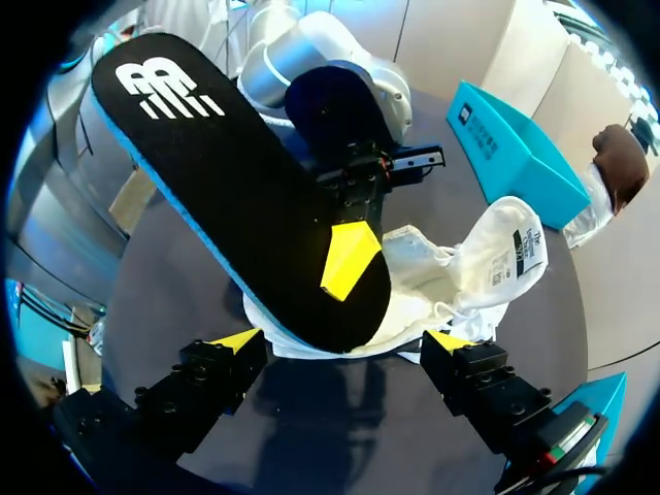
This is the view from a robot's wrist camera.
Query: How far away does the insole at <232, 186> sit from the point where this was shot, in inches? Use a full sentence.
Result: The camera sees the insole at <232, 186> at a depth of 2.7 in.
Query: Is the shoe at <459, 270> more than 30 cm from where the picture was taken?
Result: No.
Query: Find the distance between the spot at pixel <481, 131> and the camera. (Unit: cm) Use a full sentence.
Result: From the lens, the spot at pixel <481, 131> is about 34.9 cm away.
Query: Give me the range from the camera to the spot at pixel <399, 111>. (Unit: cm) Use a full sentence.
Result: The estimated depth of the spot at pixel <399, 111> from the camera is 18.9 cm.
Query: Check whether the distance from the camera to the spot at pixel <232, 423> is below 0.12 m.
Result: No.
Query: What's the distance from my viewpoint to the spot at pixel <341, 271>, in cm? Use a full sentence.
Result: The distance from the camera to the spot at pixel <341, 271> is 10.7 cm.
